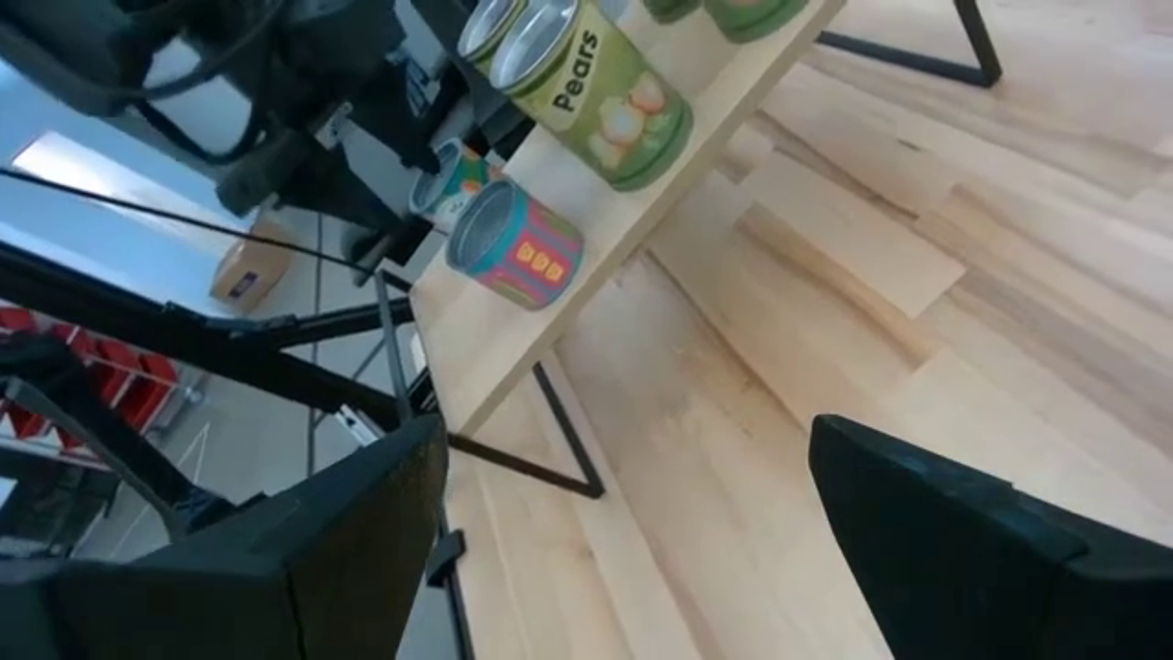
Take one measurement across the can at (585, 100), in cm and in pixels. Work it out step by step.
Actual size ≈ 6.1 cm
Endpoints: (555, 135), (633, 47)
Size in pixels = √((633 − 555)² + (135 − 47)²) = 118 px
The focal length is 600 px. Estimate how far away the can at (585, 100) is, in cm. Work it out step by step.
Distance from the camera = focal length × actual size / size in pixels = 600 × 6.1 / 118 = 31.0 cm
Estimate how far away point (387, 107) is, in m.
0.41
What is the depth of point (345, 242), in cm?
91.1
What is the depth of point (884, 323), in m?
0.37
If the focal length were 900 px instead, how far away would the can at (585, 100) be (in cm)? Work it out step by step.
Distance from the camera = focal length × actual size / size in pixels = 900 × 6.1 / 118 = 46.5 cm
